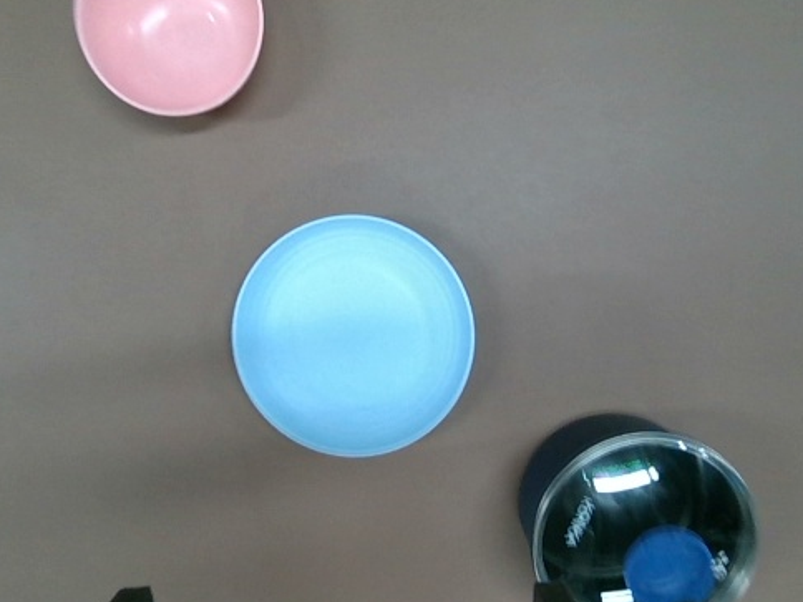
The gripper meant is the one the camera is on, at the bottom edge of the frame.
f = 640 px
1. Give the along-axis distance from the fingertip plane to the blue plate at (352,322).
39.0 cm along the approach axis.
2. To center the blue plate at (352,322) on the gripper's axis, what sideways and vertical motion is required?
It's 1.5 cm to the left and 4.9 cm up.
